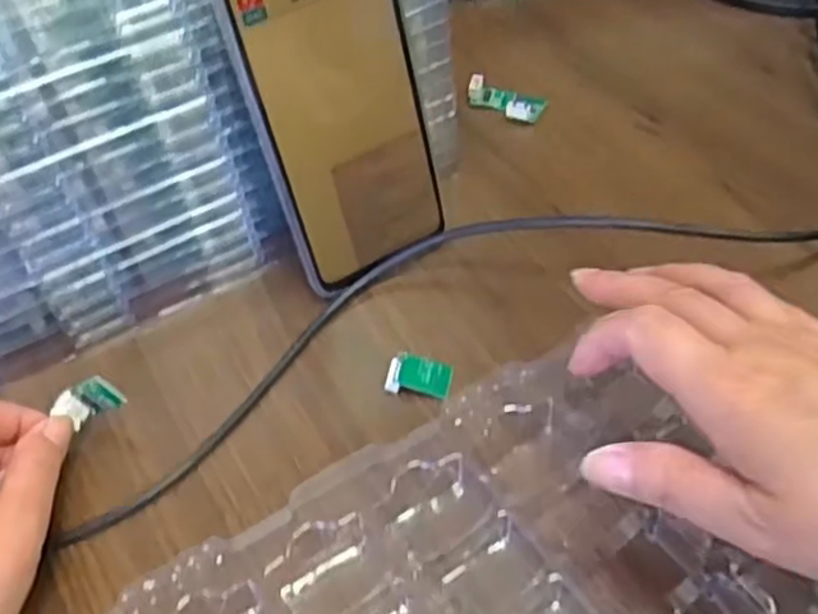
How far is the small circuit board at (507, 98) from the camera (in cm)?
49.5
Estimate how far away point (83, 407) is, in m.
0.35
